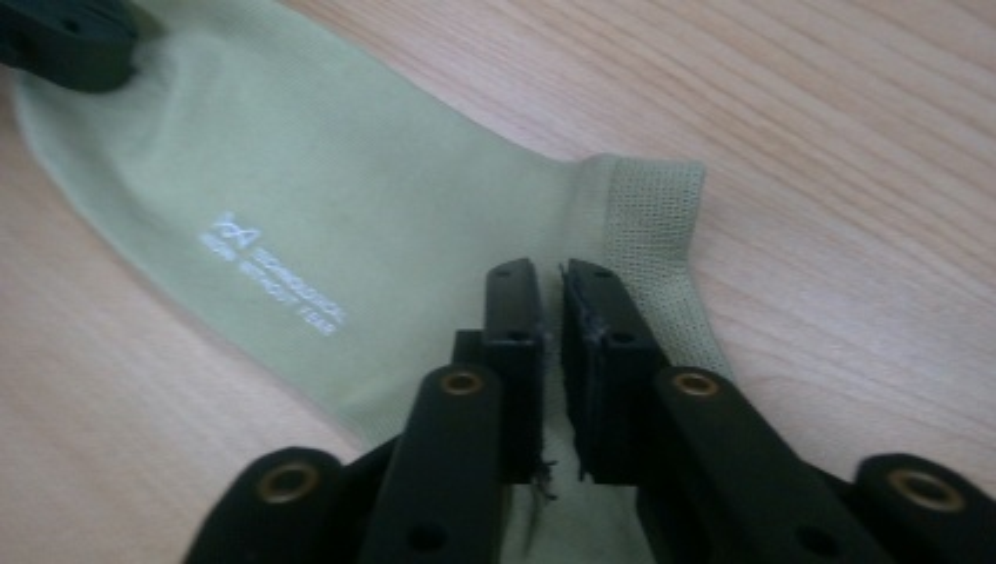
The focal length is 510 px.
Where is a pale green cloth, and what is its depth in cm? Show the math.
Position in the image: (301, 193)
Edge pixels: (308, 396), (423, 96)
Size in the image = √((423 − 308)² + (396 − 96)²) = 321 px
Actual size ≈ 8.0 cm
Depth = focal length × actual size / size in the image = 510 × 8.0 / 321 = 12.7 cm
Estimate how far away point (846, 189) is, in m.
0.12
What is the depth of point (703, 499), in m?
0.05
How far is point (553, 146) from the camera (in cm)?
12.7
